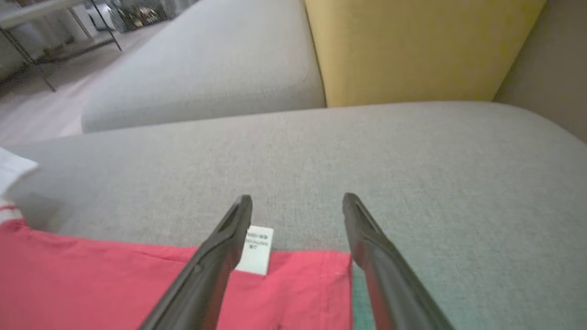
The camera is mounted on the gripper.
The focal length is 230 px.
camera depth of the yellow cushion at pixel column 413, row 45: 33.0cm
camera depth of the care tag at pixel column 257, row 247: 16.5cm
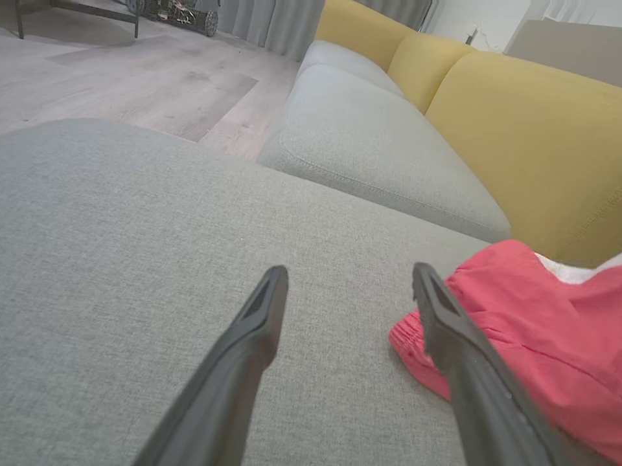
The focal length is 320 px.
camera depth of the yellow backrest at pixel column 568, row 143: 62.7cm
camera depth of the surface at column 468, row 104: 110.6cm
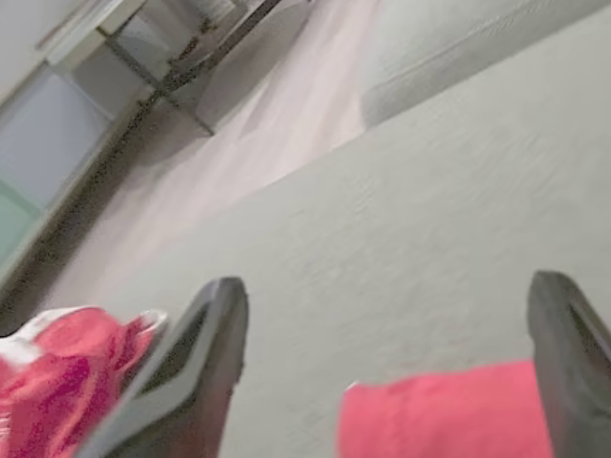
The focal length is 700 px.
camera depth of the surface at column 200, row 175: 204.8cm
camera depth of the surface at column 586, row 223: 23.5cm
